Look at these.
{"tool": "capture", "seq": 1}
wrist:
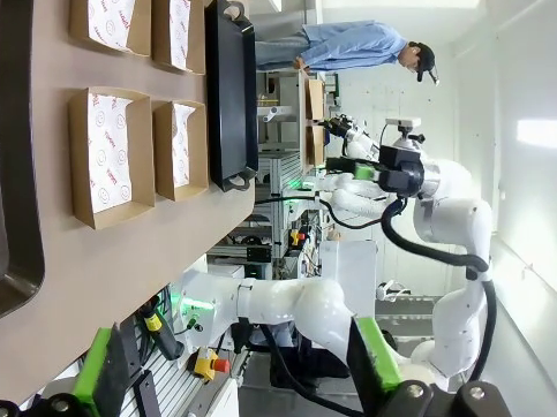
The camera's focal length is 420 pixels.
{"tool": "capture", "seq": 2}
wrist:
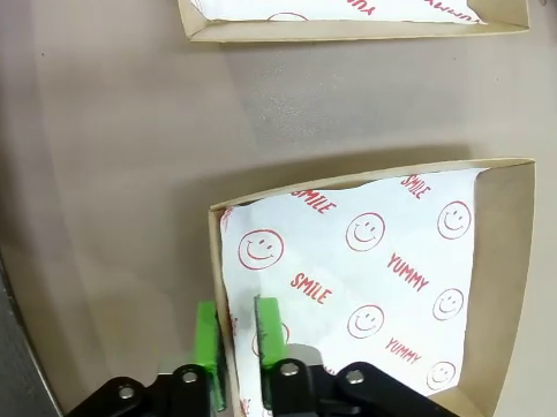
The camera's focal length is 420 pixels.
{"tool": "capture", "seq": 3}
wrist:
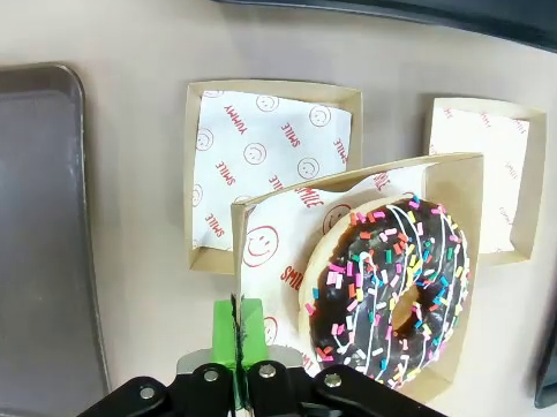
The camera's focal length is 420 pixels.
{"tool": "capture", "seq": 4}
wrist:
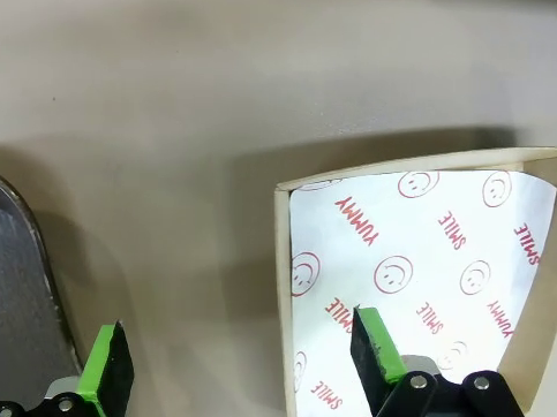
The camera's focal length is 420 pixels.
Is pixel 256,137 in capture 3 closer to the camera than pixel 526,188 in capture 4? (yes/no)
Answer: no
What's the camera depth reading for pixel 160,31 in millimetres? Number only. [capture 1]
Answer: 529
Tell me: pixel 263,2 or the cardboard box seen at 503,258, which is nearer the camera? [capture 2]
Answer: pixel 263,2
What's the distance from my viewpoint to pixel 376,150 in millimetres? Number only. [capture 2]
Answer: 167
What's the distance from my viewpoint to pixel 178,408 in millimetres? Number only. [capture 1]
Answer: 978
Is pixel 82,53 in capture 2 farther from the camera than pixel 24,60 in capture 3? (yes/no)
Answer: no
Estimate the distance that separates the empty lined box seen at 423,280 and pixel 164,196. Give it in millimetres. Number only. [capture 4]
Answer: 117
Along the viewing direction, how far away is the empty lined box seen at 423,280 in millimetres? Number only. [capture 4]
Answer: 177
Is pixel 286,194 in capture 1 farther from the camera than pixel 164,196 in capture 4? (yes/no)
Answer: yes
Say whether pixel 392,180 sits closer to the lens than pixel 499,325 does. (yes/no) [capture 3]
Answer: yes
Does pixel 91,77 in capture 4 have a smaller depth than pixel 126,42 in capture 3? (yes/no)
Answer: yes
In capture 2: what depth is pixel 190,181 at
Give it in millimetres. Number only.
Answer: 157
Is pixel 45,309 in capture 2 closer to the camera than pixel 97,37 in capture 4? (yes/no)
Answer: no
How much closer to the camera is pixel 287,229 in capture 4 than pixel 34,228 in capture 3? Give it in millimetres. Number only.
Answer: 164
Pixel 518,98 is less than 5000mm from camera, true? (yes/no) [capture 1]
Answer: yes
